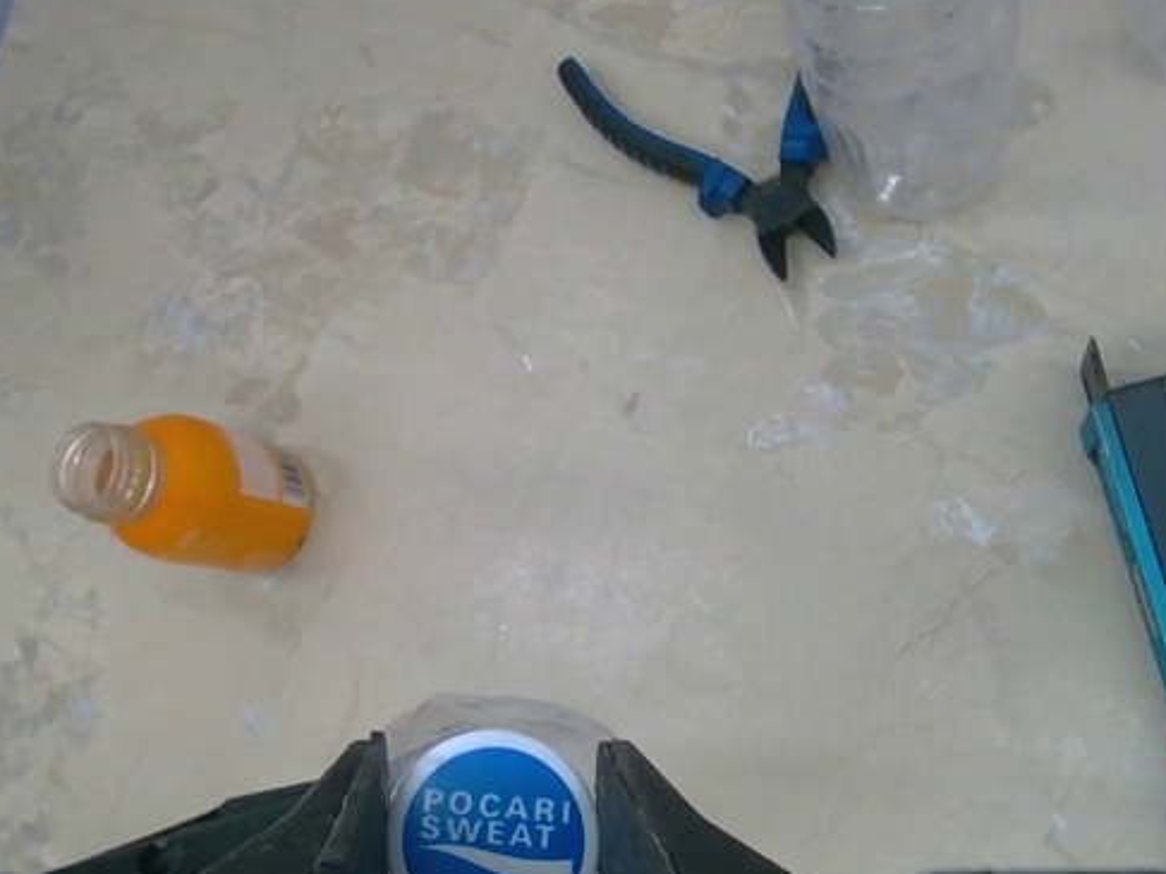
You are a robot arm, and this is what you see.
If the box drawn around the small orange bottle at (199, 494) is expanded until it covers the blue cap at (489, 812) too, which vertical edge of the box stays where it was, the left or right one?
left
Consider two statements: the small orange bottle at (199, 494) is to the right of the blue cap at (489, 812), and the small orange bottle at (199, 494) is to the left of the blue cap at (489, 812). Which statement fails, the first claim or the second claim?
the first claim
